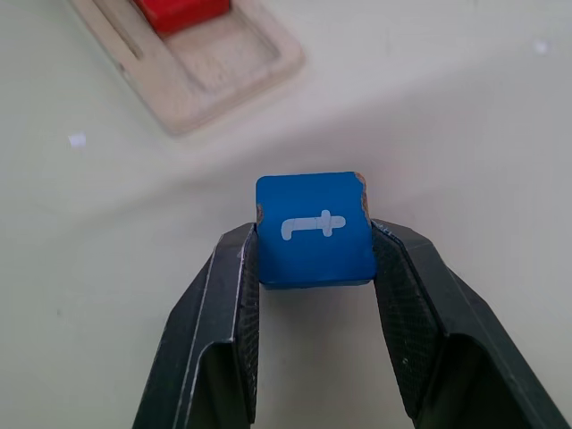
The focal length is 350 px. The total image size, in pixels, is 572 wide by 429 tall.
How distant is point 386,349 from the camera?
0.279 feet

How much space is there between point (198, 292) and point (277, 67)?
9.5cm

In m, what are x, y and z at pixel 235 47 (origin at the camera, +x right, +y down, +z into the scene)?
(-0.017, -0.063, 0.133)

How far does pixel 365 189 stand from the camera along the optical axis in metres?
0.10

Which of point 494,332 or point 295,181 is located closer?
point 494,332

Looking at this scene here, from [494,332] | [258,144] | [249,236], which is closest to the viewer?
[494,332]

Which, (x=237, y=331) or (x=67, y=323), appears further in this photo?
(x=67, y=323)

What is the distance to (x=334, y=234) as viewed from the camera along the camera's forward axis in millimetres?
92

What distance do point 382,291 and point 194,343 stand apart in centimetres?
4.8

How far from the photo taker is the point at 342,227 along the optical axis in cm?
9.2

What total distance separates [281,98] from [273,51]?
19mm

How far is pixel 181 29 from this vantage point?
0.437 feet

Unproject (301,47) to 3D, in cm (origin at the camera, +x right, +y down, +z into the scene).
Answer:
(0.8, -6.5, 13.7)

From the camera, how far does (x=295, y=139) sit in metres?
0.12

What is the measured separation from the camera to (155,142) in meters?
0.12

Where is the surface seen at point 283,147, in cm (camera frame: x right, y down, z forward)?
(0.1, -2.3, 12.4)

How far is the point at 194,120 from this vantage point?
0.398ft

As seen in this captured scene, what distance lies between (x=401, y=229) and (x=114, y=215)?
0.09 m

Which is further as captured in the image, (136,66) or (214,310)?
(136,66)

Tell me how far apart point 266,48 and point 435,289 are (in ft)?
0.36

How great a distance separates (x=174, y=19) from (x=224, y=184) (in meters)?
0.07

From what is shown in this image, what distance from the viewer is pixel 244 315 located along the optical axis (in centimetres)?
6.6

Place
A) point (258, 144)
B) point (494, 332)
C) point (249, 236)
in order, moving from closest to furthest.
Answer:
point (494, 332) < point (249, 236) < point (258, 144)
